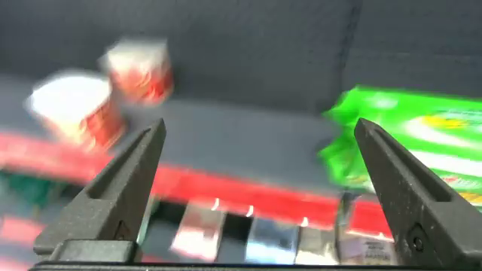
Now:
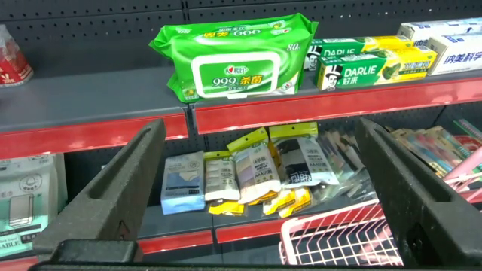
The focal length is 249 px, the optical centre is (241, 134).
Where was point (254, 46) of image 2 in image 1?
out of view
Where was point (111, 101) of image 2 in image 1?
[249, 153]
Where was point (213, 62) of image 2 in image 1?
[427, 165]
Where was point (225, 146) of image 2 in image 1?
hidden
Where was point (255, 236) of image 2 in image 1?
out of view
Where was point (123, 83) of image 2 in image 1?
[262, 129]
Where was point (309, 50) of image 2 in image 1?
out of view
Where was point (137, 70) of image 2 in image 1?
[277, 114]
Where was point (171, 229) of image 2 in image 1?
out of view
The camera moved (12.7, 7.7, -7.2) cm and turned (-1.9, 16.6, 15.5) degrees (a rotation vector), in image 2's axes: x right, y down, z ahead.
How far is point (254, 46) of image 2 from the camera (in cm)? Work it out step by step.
In image 1: out of view, so can't triangulate
Depth ≈ 31.5 cm
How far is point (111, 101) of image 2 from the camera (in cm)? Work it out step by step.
In image 1: (249, 153)
Lens distortion: small
With the camera's turn undone = (249, 153) rotated by (1.9, -16.6, -15.5) degrees = (180, 152)
Shift in x = 180 − 111 = 69 px
Pixels from centre = 180 − 241 = -61 px
Depth = (focal length × move right − pixels from centre × move ahead) ÷ shift = (249 × 12.7 − (-61) × (-7.2)) ÷ 69 = (3162.3 − 439.2) ÷ 69 = 2723.1 ÷ 69 = 39.5 cm
